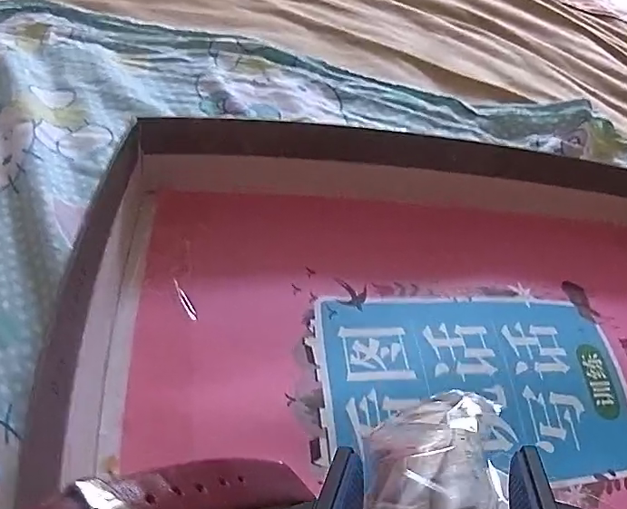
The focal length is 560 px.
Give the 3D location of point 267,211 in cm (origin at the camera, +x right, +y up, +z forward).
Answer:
(-2.0, 1.9, 24.3)

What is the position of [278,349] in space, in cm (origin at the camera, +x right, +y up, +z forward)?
(-1.3, -3.3, 19.3)

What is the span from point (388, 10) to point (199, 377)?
0.407 metres

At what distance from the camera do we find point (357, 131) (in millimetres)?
241

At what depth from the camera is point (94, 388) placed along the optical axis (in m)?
0.167

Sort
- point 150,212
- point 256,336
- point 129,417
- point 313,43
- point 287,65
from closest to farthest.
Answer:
point 129,417
point 256,336
point 150,212
point 287,65
point 313,43

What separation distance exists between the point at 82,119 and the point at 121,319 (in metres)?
0.148

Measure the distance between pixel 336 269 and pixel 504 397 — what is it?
0.272ft

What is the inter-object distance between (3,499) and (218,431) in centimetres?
7.5

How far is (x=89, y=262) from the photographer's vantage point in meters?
0.177

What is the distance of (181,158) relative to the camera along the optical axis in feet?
0.775

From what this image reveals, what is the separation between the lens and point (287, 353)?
7.55 inches

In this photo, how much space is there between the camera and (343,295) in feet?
0.704

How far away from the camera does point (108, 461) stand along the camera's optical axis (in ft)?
0.510

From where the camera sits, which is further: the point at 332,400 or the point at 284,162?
the point at 284,162

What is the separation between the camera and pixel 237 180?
246 millimetres

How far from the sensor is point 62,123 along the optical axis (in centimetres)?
28.1

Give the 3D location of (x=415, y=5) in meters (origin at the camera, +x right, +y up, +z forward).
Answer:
(0.085, 0.239, 0.492)

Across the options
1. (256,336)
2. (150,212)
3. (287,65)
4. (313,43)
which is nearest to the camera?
(256,336)

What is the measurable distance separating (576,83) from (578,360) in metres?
0.324

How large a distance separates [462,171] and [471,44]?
0.812 feet

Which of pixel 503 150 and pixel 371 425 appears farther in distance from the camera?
pixel 503 150

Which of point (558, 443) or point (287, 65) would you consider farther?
point (287, 65)
